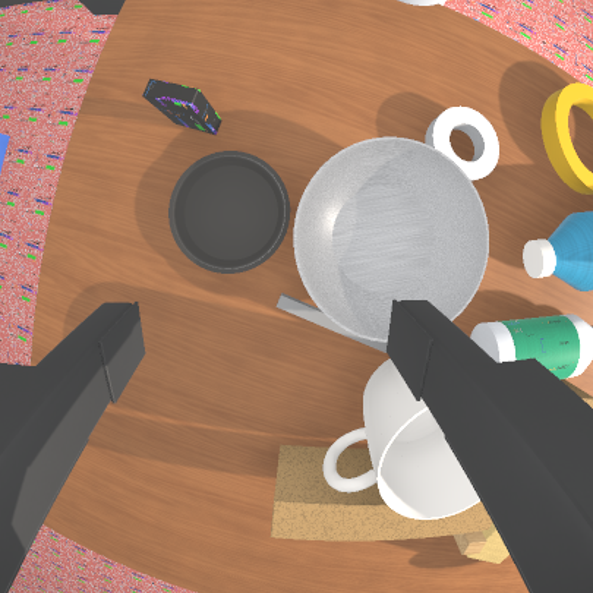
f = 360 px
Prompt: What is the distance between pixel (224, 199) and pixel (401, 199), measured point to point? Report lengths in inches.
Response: 5.4

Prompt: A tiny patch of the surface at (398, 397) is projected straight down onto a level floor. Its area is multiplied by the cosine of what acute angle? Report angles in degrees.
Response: 88

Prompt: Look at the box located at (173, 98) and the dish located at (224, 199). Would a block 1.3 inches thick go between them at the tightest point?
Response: no

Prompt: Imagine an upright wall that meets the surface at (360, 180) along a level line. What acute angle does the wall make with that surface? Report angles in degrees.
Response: 48

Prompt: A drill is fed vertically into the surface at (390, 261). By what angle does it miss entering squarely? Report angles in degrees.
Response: 0

